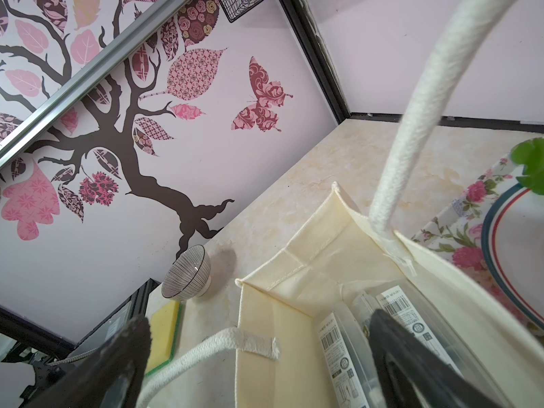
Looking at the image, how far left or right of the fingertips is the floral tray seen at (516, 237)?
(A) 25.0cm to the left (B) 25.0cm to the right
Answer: B
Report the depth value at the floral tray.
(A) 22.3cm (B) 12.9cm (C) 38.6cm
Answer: A
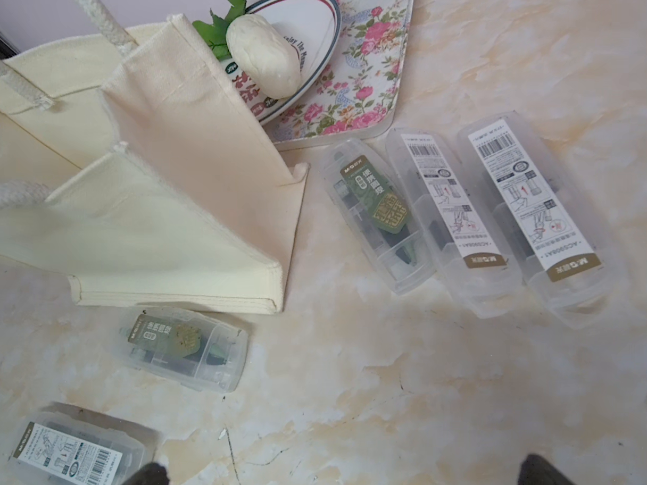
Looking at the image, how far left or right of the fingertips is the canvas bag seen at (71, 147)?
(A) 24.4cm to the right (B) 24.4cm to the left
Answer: B
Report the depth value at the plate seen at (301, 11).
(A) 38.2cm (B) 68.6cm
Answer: A
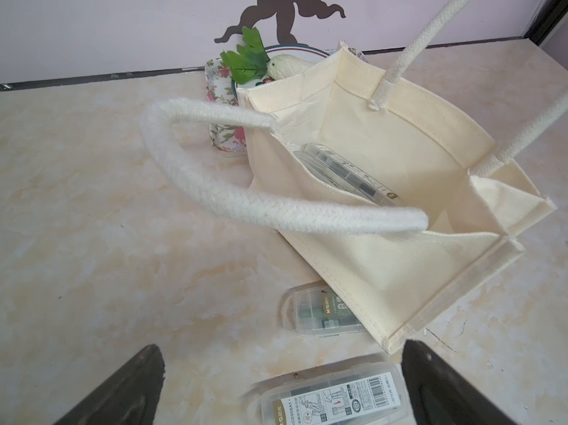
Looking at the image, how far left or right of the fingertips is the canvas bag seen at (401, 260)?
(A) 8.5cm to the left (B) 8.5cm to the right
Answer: B
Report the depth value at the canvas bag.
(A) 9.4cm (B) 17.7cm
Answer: B
